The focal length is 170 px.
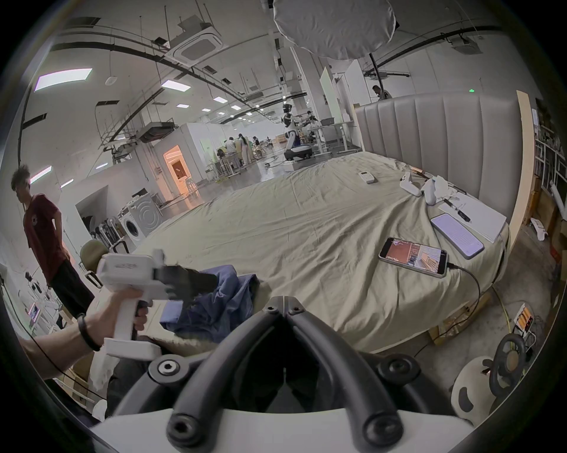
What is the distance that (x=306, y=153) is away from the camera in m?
3.897

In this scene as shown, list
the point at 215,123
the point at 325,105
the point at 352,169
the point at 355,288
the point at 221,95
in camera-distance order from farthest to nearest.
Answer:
1. the point at 215,123
2. the point at 221,95
3. the point at 325,105
4. the point at 352,169
5. the point at 355,288

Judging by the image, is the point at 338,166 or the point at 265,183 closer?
the point at 338,166

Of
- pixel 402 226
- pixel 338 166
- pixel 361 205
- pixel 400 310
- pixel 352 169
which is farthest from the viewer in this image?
pixel 338 166

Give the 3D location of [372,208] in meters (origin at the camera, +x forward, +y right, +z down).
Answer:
(0.473, 0.276, -0.056)

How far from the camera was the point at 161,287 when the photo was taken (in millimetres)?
224

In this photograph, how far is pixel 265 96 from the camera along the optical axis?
616.2 centimetres

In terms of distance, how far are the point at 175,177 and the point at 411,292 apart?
867.3cm

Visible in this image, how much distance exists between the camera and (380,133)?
77.8 cm

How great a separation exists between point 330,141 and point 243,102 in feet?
14.749

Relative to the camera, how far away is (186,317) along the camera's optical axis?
10.68 inches

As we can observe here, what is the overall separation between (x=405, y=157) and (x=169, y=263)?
3.974ft

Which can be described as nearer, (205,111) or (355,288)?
(355,288)

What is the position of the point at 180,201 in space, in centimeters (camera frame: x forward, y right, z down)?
(558.7, -391.8, -95.9)

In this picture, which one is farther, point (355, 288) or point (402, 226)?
point (402, 226)

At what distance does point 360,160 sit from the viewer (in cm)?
92.1

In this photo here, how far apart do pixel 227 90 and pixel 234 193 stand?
793.2cm

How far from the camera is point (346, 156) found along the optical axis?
3.665ft

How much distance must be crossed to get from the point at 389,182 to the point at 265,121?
754.9 cm

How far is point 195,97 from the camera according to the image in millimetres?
5378

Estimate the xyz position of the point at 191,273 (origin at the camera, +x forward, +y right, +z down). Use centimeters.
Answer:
(26.1, -16.3, 8.4)

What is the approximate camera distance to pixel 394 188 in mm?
529

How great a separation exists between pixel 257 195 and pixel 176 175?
7.968 metres
